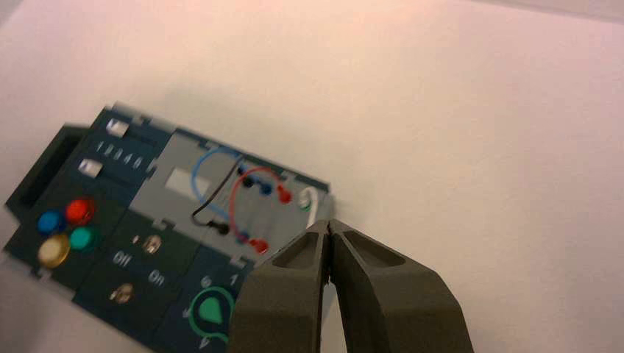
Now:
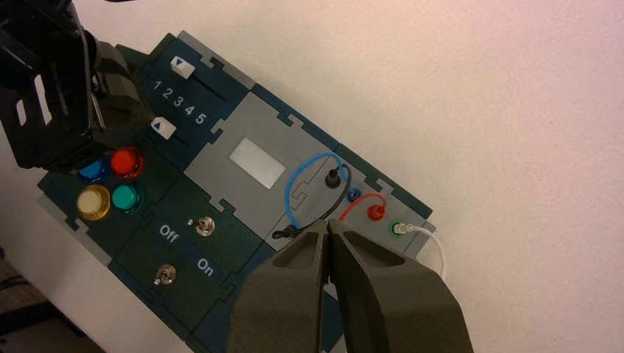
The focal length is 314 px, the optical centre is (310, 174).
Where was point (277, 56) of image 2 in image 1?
[202, 110]
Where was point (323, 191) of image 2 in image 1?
[242, 192]
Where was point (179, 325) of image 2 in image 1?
[140, 333]
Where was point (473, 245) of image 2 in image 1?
[388, 214]
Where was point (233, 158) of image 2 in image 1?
[168, 185]
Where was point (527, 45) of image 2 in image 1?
[390, 57]
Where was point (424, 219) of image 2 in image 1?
[325, 193]
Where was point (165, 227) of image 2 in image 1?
[119, 254]
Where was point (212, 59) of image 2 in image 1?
[141, 117]
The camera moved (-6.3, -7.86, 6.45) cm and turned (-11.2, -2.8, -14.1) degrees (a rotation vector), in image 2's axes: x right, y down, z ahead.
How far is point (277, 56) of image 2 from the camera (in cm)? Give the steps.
Match in image 1: (202, 110)
Lens distortion: small
Corrected for the turn = (202, 110) rotated by (11.2, 2.8, 14.1) degrees = (239, 20)
Parallax in x = 239 - 277 = -38 px
Pixels from centre = 239 - 310 = -71 px
Depth = (focal length * move right - pixels from centre * move ahead) / parallax = (314 * (-6.3) - (-71) * 6.45) / (-38) = (-1978.2 - (-457.95)) / (-38) = -1520.25 / (-38) = 40.0 cm
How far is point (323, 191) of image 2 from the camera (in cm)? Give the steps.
Match in image 1: (242, 192)
Lens distortion: small
Corrected for the turn = (242, 192) rotated by (11.2, 2.8, 14.1) degrees = (262, 116)
Parallax in y = 116 - 191 = -75 px
Pixels from centre = 116 - 174 = -58 px
Depth = (focal length * move down - pixels from centre * move ahead) / parallax = (314 * (-7.86) - (-58) * 6.45) / (-75) = (-2468.04 - (-374.1)) / (-75) = -2093.94 / (-75) = 27.9 cm
